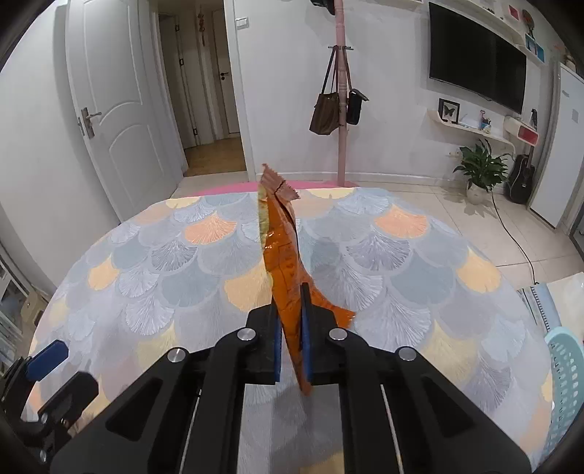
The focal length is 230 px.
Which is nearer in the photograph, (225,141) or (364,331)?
(364,331)

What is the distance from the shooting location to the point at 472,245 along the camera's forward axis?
6.88 inches

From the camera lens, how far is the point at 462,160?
1.349 m

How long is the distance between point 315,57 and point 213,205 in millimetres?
1444

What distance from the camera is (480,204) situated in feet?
4.667

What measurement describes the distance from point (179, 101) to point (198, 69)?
0.528 m

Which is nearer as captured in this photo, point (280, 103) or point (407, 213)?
point (407, 213)

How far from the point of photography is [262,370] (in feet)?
0.210

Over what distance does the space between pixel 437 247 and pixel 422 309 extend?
71 mm

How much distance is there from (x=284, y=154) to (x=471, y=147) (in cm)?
162.2

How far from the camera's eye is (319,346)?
7.4 centimetres

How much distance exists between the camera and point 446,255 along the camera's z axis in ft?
0.565

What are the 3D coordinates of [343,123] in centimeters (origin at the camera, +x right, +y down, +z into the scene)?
(31.0, -68.4, 121.3)

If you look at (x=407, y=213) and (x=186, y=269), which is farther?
(x=407, y=213)

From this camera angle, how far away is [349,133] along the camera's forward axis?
147.5 cm

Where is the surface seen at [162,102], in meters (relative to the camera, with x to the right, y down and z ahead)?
(-1.215, -1.268, 1.574)

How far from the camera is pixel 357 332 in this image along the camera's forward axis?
0.138m
